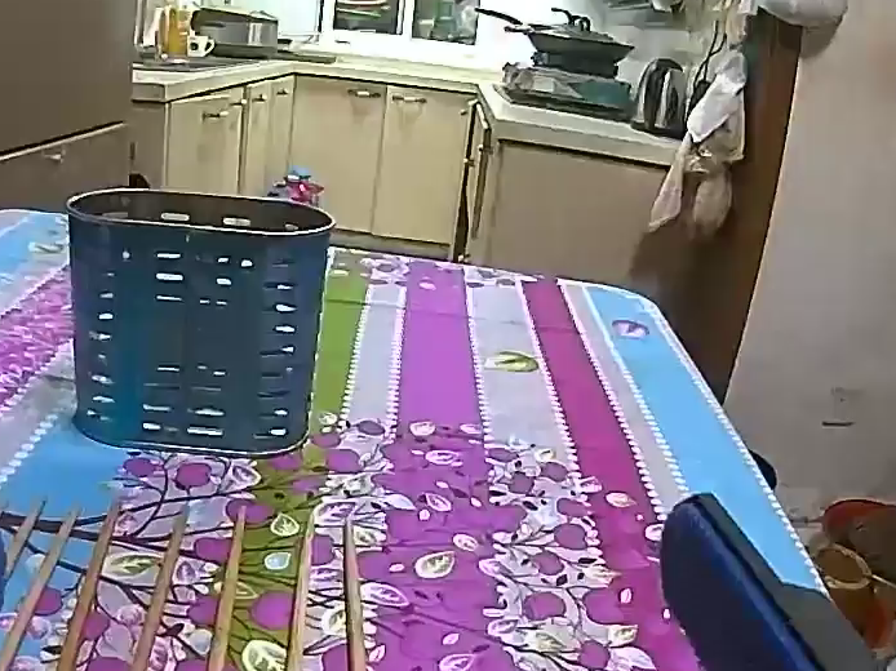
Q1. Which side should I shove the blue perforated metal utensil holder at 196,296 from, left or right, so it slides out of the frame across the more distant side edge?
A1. left

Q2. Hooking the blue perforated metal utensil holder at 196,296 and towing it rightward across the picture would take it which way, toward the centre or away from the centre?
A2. toward the centre

